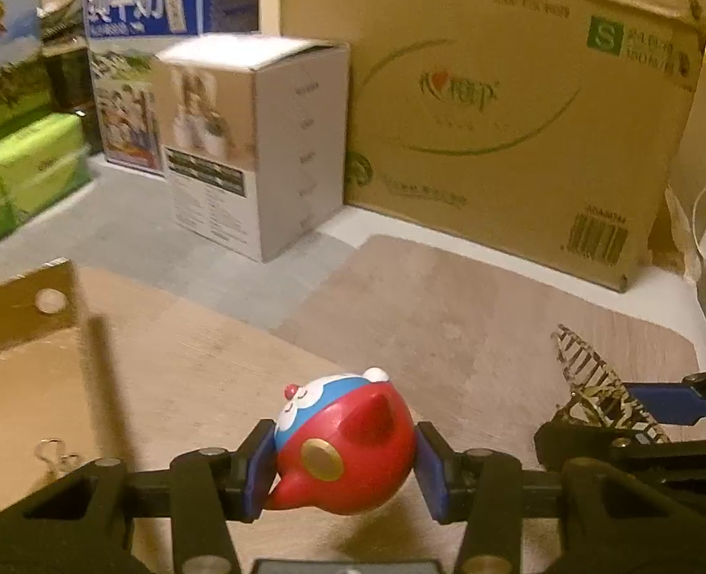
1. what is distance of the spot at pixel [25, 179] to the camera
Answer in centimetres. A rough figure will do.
46
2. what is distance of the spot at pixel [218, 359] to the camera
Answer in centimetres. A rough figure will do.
34
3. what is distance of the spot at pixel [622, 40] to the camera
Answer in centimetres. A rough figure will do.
31
